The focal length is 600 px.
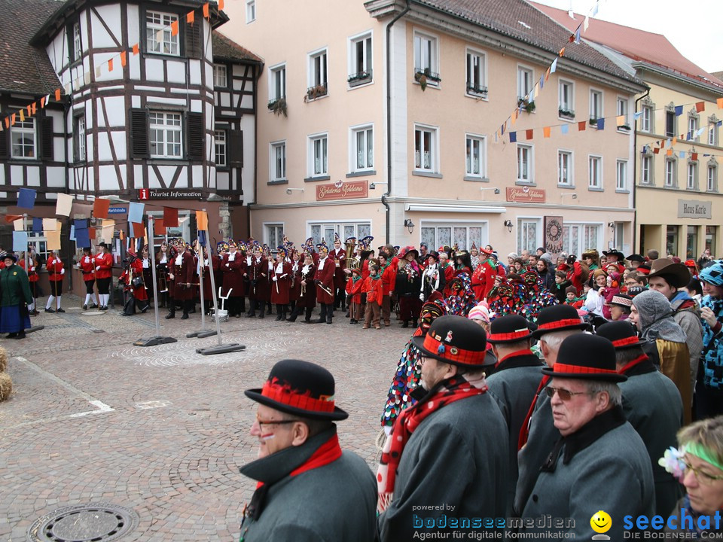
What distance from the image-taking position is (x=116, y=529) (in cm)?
462

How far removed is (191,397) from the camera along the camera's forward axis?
8262 mm

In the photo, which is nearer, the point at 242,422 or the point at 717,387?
the point at 717,387

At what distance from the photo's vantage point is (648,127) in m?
30.5

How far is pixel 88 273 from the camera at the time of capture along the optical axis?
57.6 feet

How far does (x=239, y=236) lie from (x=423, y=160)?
8.89m

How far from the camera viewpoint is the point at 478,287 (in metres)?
13.2

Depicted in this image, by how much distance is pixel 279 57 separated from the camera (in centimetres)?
2311

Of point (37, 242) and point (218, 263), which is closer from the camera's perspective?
point (218, 263)

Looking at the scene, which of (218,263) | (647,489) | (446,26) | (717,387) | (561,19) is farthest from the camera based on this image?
(561,19)

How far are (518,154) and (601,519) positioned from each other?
22630 mm

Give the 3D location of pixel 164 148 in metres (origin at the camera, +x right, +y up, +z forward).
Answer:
(-6.56, 4.07, 19.97)

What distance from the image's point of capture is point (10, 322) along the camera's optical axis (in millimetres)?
13032

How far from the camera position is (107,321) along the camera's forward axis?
1546 cm

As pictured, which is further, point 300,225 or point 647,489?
point 300,225

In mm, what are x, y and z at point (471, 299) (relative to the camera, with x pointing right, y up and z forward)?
(1325, -341, 7272)

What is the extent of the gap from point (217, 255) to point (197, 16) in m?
8.65

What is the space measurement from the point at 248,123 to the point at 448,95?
8.45 metres

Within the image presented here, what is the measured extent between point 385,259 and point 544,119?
13108mm

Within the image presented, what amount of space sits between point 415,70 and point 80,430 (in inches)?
620

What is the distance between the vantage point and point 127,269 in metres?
16.9

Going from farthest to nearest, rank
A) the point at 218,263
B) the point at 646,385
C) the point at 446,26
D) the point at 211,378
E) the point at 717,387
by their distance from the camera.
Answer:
1. the point at 446,26
2. the point at 218,263
3. the point at 211,378
4. the point at 717,387
5. the point at 646,385

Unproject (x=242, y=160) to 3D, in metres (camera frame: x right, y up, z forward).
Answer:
(-4.77, 4.44, 24.13)
